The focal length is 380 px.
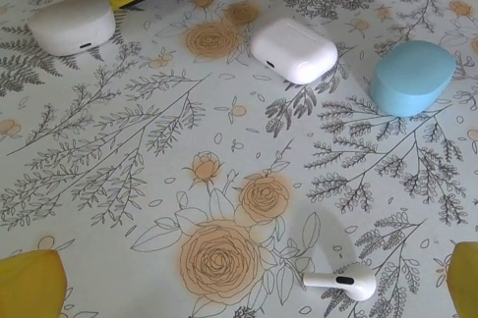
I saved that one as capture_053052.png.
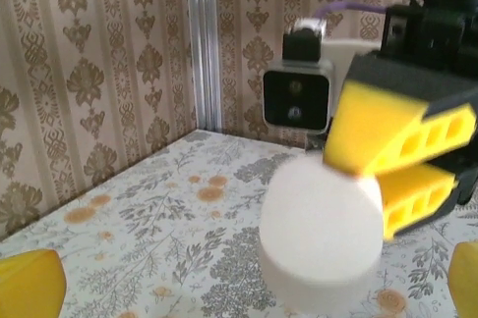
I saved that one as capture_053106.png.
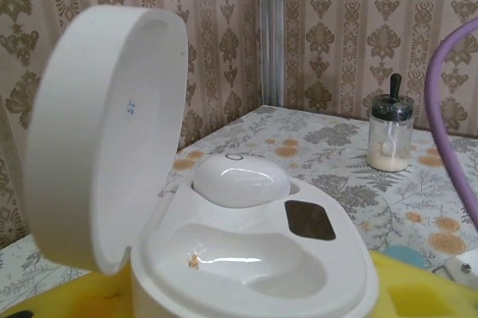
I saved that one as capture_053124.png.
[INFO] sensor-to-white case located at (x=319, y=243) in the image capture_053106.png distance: 0.117 m
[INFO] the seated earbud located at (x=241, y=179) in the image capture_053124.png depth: 0.079 m
